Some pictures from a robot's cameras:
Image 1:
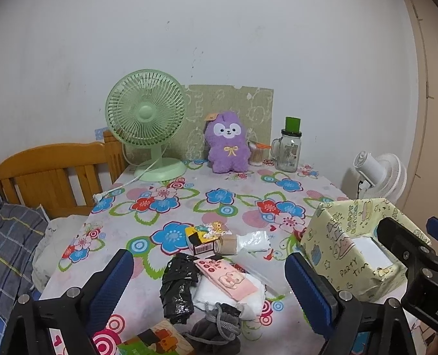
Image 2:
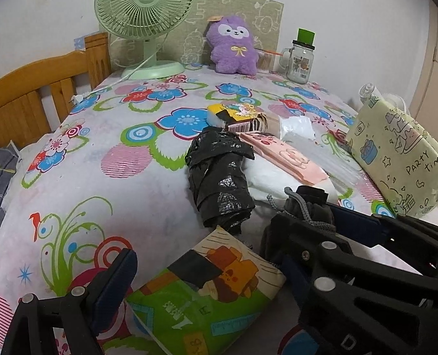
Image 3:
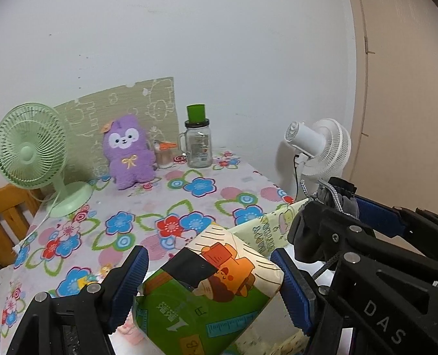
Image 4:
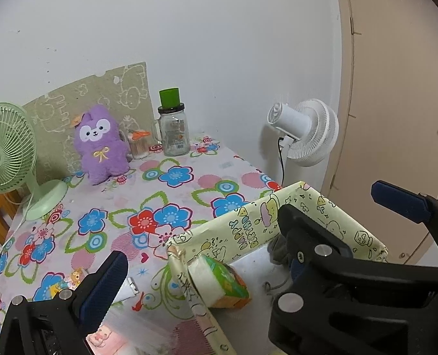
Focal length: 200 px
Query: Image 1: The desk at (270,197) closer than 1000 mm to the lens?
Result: yep
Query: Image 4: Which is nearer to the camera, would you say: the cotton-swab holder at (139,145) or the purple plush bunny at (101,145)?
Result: the purple plush bunny
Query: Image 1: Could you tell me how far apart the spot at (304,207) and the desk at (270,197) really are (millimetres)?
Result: roughly 95 mm
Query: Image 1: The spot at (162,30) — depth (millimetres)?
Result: roughly 553 mm
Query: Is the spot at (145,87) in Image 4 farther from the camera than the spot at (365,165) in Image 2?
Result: yep
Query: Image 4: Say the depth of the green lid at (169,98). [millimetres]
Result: roughly 478 mm
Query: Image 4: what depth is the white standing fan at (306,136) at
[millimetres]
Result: roughly 706 mm
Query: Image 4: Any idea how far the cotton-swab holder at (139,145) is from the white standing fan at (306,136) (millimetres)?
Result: roughly 591 mm
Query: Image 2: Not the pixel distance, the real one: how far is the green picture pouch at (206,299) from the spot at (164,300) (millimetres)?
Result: roughly 20 mm
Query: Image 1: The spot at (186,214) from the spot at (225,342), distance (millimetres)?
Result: roughly 300 mm
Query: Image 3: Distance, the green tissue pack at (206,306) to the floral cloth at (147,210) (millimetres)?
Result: roughly 394 mm
